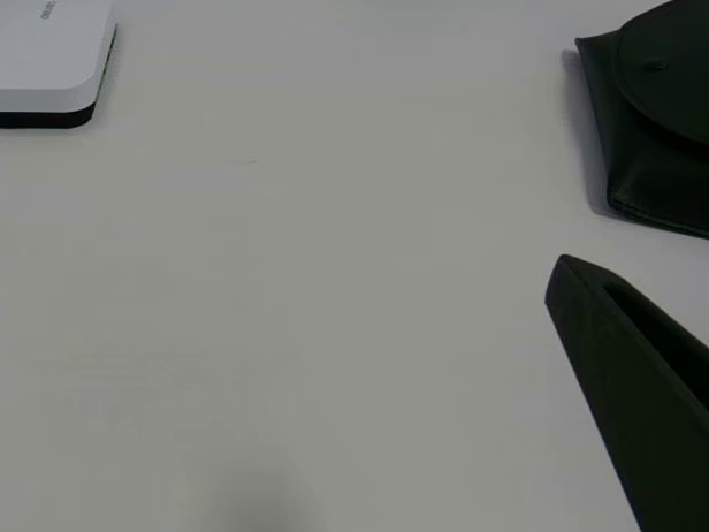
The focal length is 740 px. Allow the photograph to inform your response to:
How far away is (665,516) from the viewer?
97mm

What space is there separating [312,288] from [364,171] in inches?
3.36

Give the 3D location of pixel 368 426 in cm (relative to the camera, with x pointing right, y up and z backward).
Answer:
(0.4, -4.9, -22.9)

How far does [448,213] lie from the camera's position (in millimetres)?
321

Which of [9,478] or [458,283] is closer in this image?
[9,478]

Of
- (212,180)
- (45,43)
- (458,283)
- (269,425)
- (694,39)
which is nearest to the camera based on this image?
(269,425)

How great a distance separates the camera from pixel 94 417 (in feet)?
0.710

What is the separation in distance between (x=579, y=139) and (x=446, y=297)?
14.3 centimetres

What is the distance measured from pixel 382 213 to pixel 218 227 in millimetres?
69

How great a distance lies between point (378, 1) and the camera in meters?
0.500

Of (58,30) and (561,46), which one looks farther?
(561,46)

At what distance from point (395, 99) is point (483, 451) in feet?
0.721

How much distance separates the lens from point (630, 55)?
38.7 cm

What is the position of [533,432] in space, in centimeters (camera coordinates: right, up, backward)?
(5.3, -5.1, -23.5)

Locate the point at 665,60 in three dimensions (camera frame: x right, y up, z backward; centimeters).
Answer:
(14.0, 9.4, -37.8)

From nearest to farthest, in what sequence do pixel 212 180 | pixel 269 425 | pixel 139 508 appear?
pixel 139 508 < pixel 269 425 < pixel 212 180

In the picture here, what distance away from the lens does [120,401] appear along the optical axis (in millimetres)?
222

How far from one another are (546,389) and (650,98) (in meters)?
0.163

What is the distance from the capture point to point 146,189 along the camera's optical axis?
0.313m

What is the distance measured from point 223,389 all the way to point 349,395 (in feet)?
0.131

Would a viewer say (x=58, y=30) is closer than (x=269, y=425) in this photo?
No

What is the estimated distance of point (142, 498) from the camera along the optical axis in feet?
0.648

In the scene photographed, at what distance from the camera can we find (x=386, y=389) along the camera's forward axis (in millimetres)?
241
